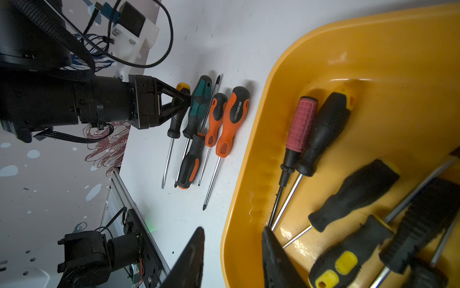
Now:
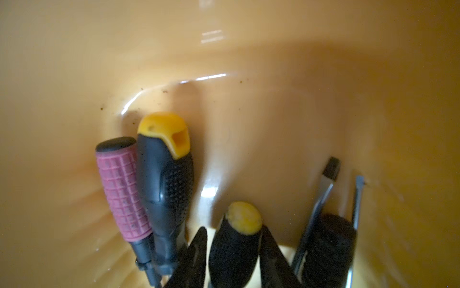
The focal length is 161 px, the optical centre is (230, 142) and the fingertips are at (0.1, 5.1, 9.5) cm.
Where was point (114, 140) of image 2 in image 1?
[310, 97]
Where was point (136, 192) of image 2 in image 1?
[310, 124]
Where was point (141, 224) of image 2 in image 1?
[301, 142]
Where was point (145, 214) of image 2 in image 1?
[307, 138]
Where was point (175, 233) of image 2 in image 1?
[320, 151]
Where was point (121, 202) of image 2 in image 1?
[301, 125]
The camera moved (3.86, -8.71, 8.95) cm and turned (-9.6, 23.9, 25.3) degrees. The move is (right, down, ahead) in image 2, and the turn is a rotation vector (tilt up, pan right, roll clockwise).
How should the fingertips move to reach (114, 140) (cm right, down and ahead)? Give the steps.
Match in image 1: (310, 97)
Lens distortion: small
Without the rotation = (310, 97) rotated by (9.6, -23.9, -25.3) degrees = (210, 56)
Parallax in x = 210 − 114 = 96 px
Pixels from centre = 210 − 230 = -20 px
Depth = (focal length × move right − pixels from centre × move ahead) ÷ parallax = (161 × 3.86 − (-20) × 8.95) ÷ 96 = (621.46 − (-179)) ÷ 96 = 800.46 ÷ 96 = 8.3 cm
Right of the camera = (x − centre x) × depth ÷ focal length = (114 − 230) × 8.3 ÷ 161 = -6.0 cm
Down from the camera = (y − centre y) × depth ÷ focal length = (140 − 142) × 8.3 ÷ 161 = -0.1 cm
Offset = (right, down, depth) − fingertips = (-6.0, -0.1, 8.3) − (0.1, 5.1, 9.5) = (-6.1, -5.2, -1.2) cm
Between the fingers? no
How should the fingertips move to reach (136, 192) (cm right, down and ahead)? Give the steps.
Match in image 1: (310, 124)
Lens distortion: small
Without the rotation = (310, 124) rotated by (9.6, -23.9, -25.3) degrees = (221, 82)
Parallax in y = 82 − 192 = -110 px
Pixels from centre = 82 − 142 = -60 px
Depth = (focal length × move down − pixels from centre × move ahead) ÷ parallax = (161 × (-8.71) − (-60) × 8.95) ÷ (-110) = (-1402.31 − (-537)) ÷ (-110) = -865.31 ÷ (-110) = 7.9 cm
Right of the camera = (x − centre x) × depth ÷ focal length = (136 − 230) × 7.9 ÷ 161 = -4.6 cm
Down from the camera = (y − centre y) × depth ÷ focal length = (192 − 142) × 7.9 ÷ 161 = 2.5 cm
Offset = (right, down, depth) − fingertips = (-4.6, 2.5, 7.9) − (0.1, 5.1, 9.5) = (-4.7, -2.6, -1.6) cm
Between the fingers? no
